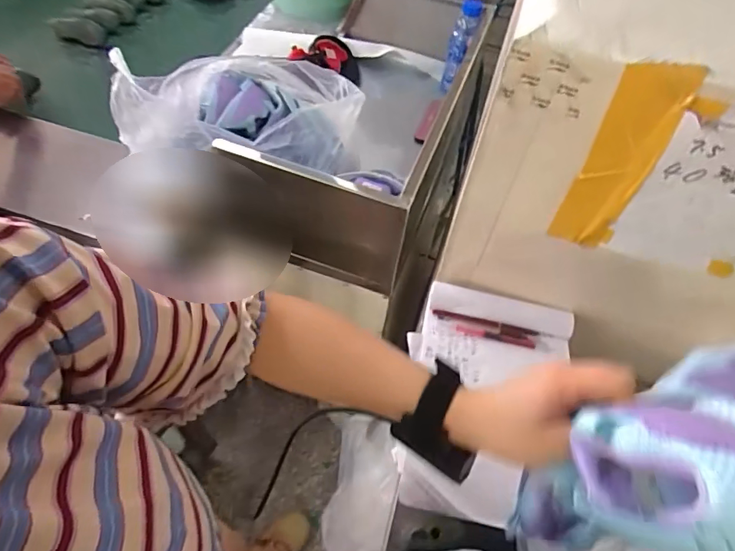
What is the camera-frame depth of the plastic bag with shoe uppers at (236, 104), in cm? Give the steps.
Edge pixels: (110, 92), (357, 120)
Actual size parallel to the image plane ≈ 42.5 cm
Size in the image = √((357 - 110)² + (120 - 92)²) = 249 px
Focal length ≈ 470 px
Distance from the camera = focal length × actual size / size in the image = 470 × 42.5 / 249 = 80.2 cm
